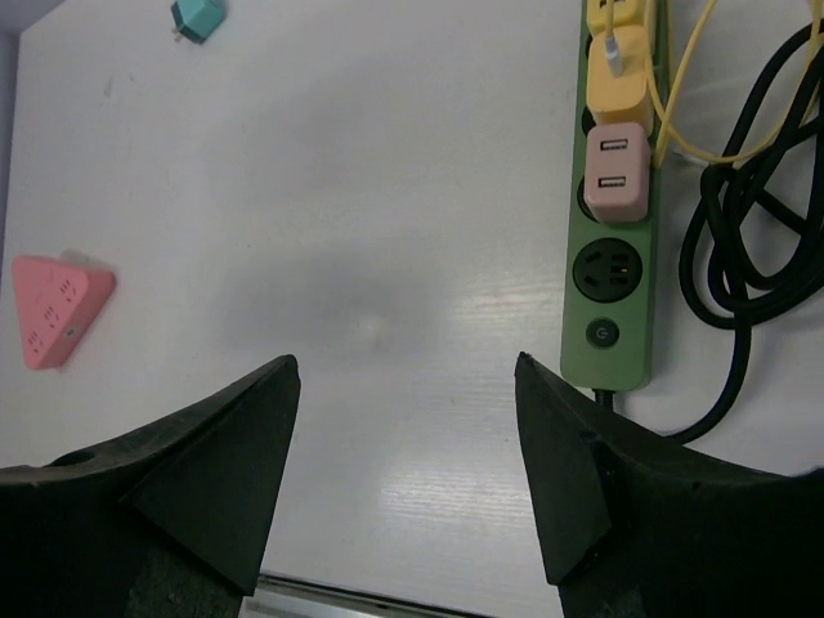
[request] If only the right half of the picture were blacked out, would the green power strip be mostly blacked out too?
[reply] Yes
[request] If the camera rolled a half turn around its lens axis, which side of the image would the yellow plug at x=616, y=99 be on, right or left?
[reply] Left
[request] Does the left side of the frame lie nearer to the green power strip than the right side does?
[reply] No
[request] Relative to the yellow plug, is steering to the left a move toward or away from it?
[reply] Away from
